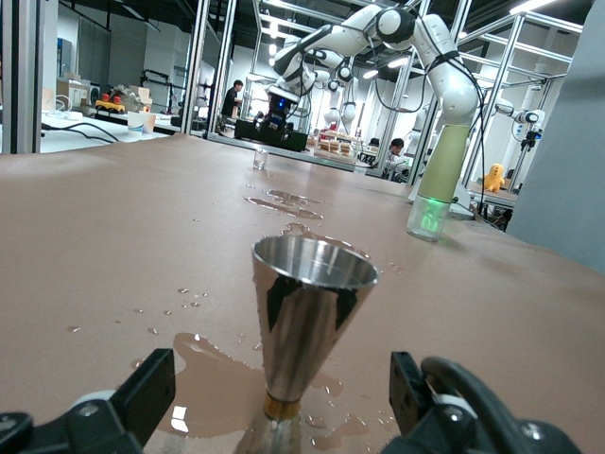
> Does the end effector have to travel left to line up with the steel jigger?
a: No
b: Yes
a
